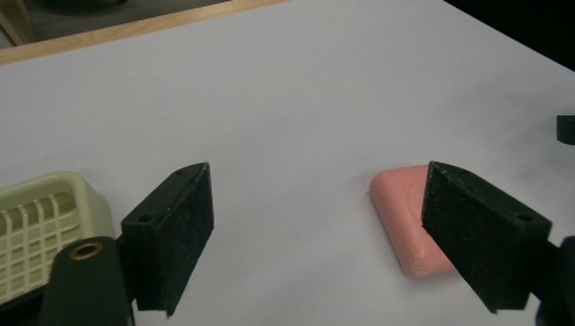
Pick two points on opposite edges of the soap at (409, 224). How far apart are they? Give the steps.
Physical size ≈ 7.5 cm
Opposite edges: (395, 169), (423, 275)
Size in pixels = √((423 − 395)² + (275 − 169)²) = 110 px
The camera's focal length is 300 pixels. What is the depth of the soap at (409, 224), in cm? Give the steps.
Depth = focal length × physical size ÷ size in pixels = 300 × 7.5 ÷ 110 = 20.5 cm
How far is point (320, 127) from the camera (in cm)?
28.1
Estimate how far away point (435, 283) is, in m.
0.200
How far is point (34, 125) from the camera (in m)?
0.261
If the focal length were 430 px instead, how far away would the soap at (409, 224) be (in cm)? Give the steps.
Depth = focal length × physical size ÷ size in pixels = 430 × 7.5 ÷ 110 = 29.3 cm
